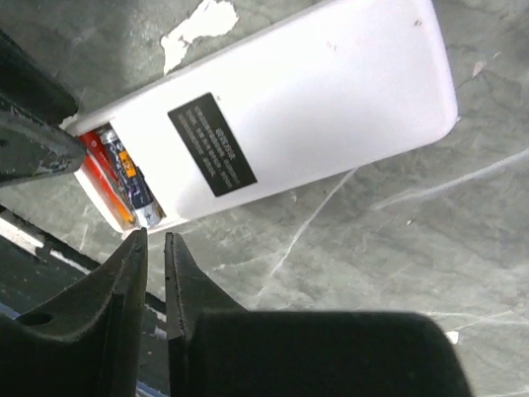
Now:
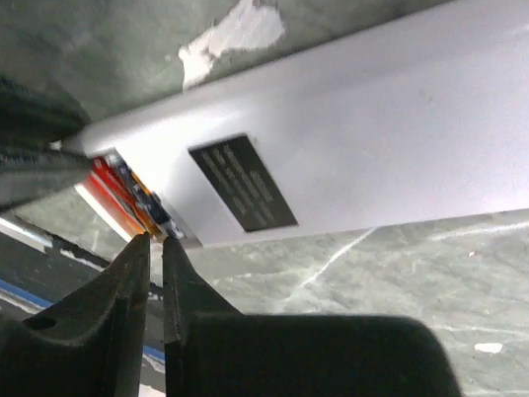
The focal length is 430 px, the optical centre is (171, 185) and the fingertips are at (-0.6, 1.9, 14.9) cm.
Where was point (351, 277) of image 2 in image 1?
[313, 260]
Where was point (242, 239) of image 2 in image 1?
[213, 205]
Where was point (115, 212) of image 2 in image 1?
[107, 197]
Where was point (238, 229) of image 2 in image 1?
[209, 194]
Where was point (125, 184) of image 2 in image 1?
[114, 164]
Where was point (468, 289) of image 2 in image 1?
[414, 265]
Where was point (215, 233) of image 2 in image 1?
[190, 201]
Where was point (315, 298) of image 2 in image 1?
[284, 290]
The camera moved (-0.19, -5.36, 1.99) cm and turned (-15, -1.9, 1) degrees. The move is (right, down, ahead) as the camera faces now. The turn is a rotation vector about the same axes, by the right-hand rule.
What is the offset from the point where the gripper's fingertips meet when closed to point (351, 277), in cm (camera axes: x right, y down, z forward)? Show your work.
Same point in image 1: (313, 260)
Lens distortion: small
Corrected for the turn = (313, 260) rotated by (15, 1.9, -1) degrees = (328, 144)
Disparity in y = 144 - 277 = -133 px
Pixels from centre = 144 - 185 = -41 px
Depth = (focal length * move down - pixels from centre * move ahead) / disparity = (430 * (-5.36) - (-41) * 1.99) / (-133) = (-2304.8 - (-81.59)) / (-133) = -2223.21 / (-133) = 16.7 cm
Right of the camera = (x - centre x) * depth / focal length = (351 - 171) * 16.7 / 430 = 7.0 cm
Down from the camera = (y - centre y) * depth / focal length = (277 - 185) * 16.7 / 430 = 3.6 cm
Offset = (right, down, depth) - fingertips = (7.0, 3.6, 16.7) - (-0.6, 1.9, 14.9) = (7.6, 1.7, 1.8) cm
If I closed now, would that point be between the fingertips? no
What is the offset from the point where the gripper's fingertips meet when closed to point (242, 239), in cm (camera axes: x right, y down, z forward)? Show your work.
Same point in image 1: (213, 205)
Lens distortion: small
Corrected for the turn = (213, 205) rotated by (15, 1.9, -1) degrees = (228, 90)
Disparity in y = 90 - 239 = -149 px
Pixels from centre = 90 - 185 = -95 px
Depth = (focal length * move down - pixels from centre * move ahead) / disparity = (430 * (-5.36) - (-95) * 1.99) / (-149) = (-2304.8 - (-189.05)) / (-149) = -2115.75 / (-149) = 14.2 cm
Right of the camera = (x - centre x) * depth / focal length = (242 - 171) * 14.2 / 430 = 2.3 cm
Down from the camera = (y - centre y) * depth / focal length = (239 - 185) * 14.2 / 430 = 1.8 cm
Offset = (right, down, depth) - fingertips = (2.3, 1.8, 14.2) - (-0.6, 1.9, 14.9) = (2.9, -0.1, -0.7) cm
If I closed now, would that point be between the fingertips? maybe
